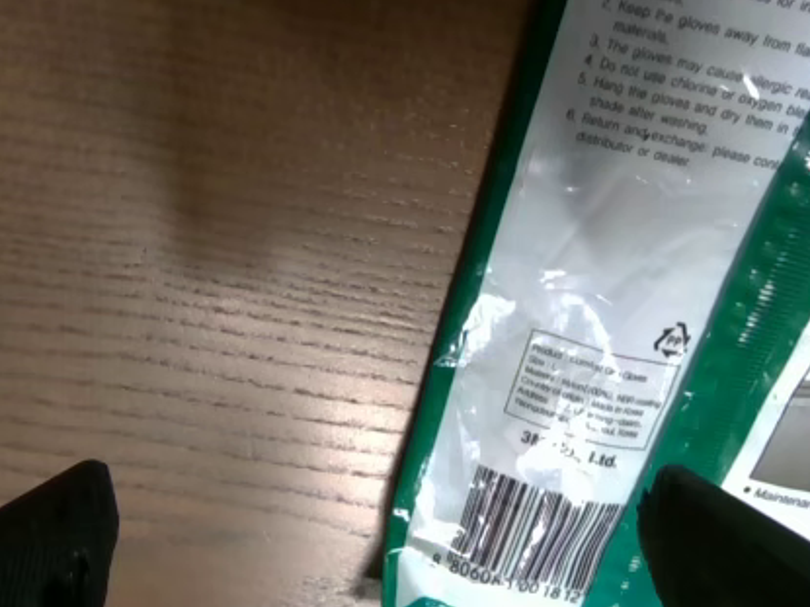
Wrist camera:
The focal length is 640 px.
Question: On which side, left or right, of the fingers is the barcode at column 533, row 537?
Answer: Right.

Question: Determine if the end effector, advanced 0.02 meters along its pointing direction, would still be short of the barcode at column 533, row 537. (yes/no)
Answer: Yes.

Question: Measure how far the barcode at column 533, row 537 sits above or below the gripper's centerline in the wrist view. No need to be exact.
Answer: 0.06 meters down.

